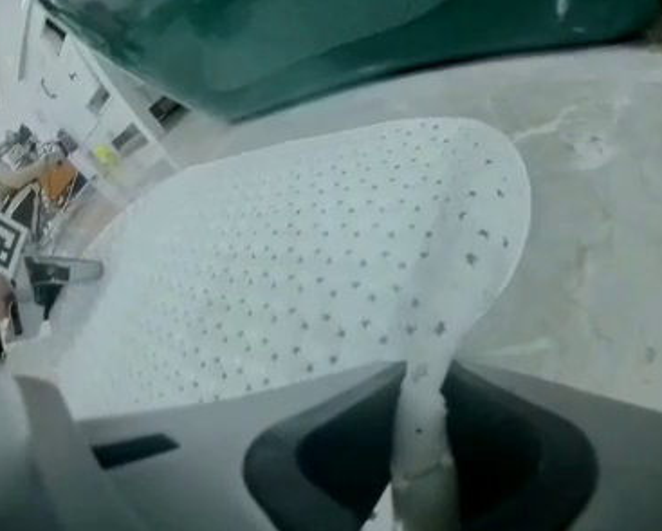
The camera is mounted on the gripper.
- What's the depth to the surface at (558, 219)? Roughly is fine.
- Roughly 0.11 m.
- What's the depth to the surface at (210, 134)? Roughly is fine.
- Roughly 0.52 m.
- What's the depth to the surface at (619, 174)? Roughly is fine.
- Roughly 0.10 m.
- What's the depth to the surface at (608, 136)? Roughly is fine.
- Roughly 0.11 m.
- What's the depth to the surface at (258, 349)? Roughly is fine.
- Roughly 0.17 m.
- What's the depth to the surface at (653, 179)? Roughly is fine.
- Roughly 0.08 m.
